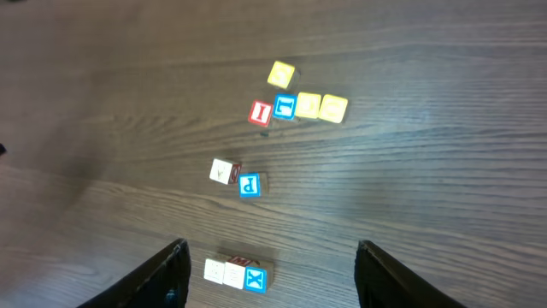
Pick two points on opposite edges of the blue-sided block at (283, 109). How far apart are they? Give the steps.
True size ≈ 3.2 cm
Endpoints: (282, 119), (286, 94)
Size in the image = √((286 - 282)² + (119 - 94)²) = 25 px
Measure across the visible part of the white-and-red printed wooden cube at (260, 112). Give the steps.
True size ≈ 3.1 cm
Endpoints: (257, 124), (264, 102)
Size in the image = √((264 - 257)² + (124 - 102)²) = 23 px
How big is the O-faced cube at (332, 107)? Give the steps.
True size ≈ 3.1 cm
Endpoints: (329, 121), (336, 96)
Size in the image = √((336 - 329)² + (121 - 96)²) = 26 px
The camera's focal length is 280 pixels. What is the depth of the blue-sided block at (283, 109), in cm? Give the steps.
Distance = focal length × true size / size in the image = 280 × 3.2 / 25 = 35.8 cm
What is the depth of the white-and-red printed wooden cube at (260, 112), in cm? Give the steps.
Distance = focal length × true size / size in the image = 280 × 3.1 / 23 = 37.7 cm
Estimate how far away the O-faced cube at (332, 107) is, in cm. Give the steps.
Distance = focal length × true size / size in the image = 280 × 3.1 / 26 = 33.4 cm
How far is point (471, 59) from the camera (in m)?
0.32
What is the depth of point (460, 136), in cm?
31.5
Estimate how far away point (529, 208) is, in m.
0.29
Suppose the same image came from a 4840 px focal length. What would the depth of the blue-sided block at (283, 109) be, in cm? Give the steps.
Distance = focal length × true size / size in the image = 4840 × 3.2 / 25 = 619.5 cm
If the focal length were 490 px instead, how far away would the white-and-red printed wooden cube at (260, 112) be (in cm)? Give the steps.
Distance = focal length × true size / size in the image = 490 × 3.1 / 23 = 66.0 cm
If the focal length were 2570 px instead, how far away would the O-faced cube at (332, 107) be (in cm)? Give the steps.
Distance = focal length × true size / size in the image = 2570 × 3.1 / 26 = 306.4 cm
